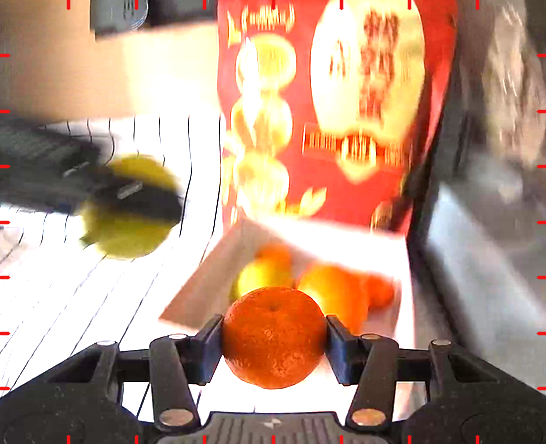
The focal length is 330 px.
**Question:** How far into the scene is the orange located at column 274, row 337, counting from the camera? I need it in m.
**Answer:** 0.108 m

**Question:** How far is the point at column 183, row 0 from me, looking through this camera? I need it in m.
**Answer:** 0.363 m

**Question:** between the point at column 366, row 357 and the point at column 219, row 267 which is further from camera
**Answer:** The point at column 219, row 267

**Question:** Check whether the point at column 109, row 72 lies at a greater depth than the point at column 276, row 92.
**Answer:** Yep

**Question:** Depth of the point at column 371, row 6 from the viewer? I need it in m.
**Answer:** 0.277 m

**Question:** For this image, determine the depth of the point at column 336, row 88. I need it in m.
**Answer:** 0.315 m

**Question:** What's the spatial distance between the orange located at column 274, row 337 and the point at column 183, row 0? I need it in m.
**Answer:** 0.448 m

